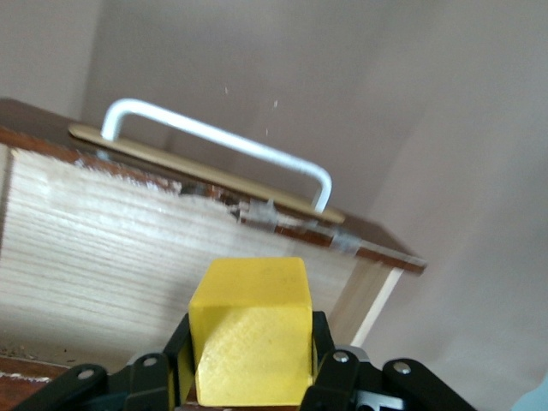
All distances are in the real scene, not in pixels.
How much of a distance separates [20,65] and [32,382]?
0.296 m

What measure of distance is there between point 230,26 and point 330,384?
337mm

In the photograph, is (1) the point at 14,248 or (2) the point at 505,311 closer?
(1) the point at 14,248

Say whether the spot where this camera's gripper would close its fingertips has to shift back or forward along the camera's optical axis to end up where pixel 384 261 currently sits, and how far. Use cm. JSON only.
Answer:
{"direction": "forward", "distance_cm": 6.1}

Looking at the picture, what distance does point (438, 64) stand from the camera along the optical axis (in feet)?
1.205

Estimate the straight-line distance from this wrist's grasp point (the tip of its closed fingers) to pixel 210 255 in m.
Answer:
0.137

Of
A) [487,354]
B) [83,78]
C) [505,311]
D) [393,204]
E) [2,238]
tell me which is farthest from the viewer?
[487,354]

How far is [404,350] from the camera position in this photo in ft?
1.756

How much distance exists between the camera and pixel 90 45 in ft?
1.068

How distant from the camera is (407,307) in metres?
0.502

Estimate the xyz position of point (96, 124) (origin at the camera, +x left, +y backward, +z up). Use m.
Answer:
(0.194, -0.355, 0.089)

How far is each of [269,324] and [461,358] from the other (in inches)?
22.44

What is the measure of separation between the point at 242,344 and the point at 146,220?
0.568ft

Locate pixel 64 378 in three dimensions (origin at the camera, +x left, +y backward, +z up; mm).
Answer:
(67, -104, -54)

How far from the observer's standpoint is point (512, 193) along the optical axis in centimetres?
44.3

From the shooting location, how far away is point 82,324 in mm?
304

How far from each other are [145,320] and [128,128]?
0.203 meters

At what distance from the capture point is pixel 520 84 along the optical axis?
384mm

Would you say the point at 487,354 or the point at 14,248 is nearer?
the point at 14,248

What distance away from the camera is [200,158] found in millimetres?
382

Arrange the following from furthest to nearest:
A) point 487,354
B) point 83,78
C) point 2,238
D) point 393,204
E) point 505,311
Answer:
point 487,354, point 505,311, point 393,204, point 83,78, point 2,238

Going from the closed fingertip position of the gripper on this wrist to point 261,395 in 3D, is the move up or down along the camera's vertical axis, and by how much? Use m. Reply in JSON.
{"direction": "down", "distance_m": 0.019}

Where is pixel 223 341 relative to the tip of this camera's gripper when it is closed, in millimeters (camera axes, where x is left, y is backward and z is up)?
(11, 30, 5)

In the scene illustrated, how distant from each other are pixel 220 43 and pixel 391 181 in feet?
0.842

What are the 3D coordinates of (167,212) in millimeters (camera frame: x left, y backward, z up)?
(89, -273, -5)

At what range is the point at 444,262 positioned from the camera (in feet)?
1.566

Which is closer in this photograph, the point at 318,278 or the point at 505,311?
the point at 318,278
